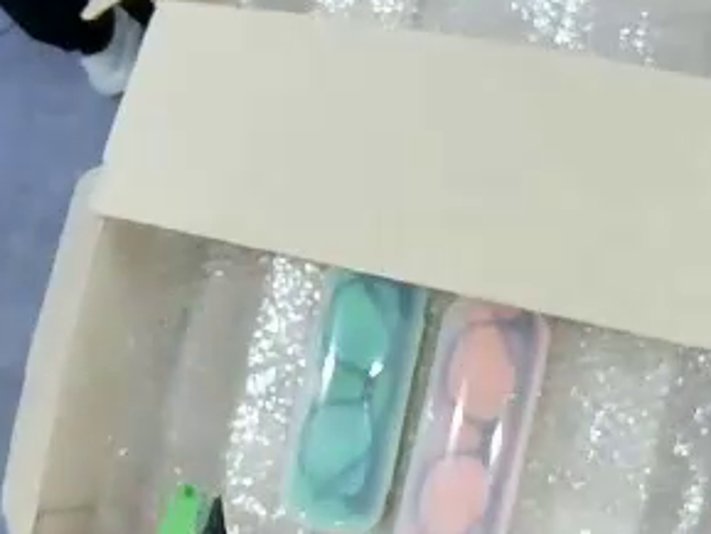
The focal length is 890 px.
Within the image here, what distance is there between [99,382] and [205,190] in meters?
0.13

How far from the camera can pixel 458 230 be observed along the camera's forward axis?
42.3cm

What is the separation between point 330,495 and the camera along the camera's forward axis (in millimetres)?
503

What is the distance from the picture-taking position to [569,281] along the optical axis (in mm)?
402

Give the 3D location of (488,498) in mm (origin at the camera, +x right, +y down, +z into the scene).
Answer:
(75, 133, 496)

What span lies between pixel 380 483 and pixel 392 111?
0.21m

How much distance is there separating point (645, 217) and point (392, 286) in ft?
0.53

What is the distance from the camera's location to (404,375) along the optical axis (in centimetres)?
50.7

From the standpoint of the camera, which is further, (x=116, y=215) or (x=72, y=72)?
(x=72, y=72)

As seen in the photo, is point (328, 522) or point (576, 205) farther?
point (328, 522)

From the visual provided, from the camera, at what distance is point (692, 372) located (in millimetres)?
474

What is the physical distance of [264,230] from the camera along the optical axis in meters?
0.45

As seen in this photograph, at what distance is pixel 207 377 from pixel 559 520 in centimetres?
23.3

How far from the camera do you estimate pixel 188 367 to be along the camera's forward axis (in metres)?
0.56

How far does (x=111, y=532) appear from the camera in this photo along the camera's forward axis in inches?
21.52

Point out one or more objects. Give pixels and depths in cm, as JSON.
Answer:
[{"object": "pink case", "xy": [478, 436], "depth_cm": 50.4}, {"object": "mint case", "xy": [353, 402], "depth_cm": 50.8}]

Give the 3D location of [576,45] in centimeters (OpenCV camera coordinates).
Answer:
(13.2, -13.4, 51.3)

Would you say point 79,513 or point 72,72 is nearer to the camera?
point 79,513
